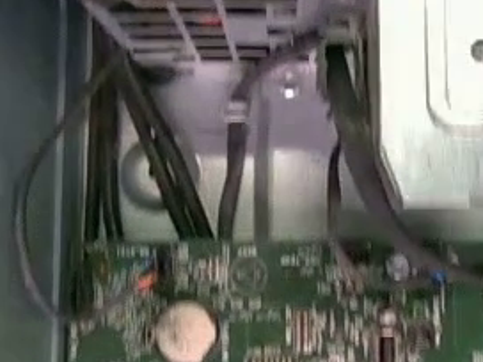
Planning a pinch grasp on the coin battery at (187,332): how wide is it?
around 0.021 meters
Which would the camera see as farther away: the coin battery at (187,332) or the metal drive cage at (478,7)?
the coin battery
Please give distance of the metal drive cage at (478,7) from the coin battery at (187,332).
around 0.137 meters
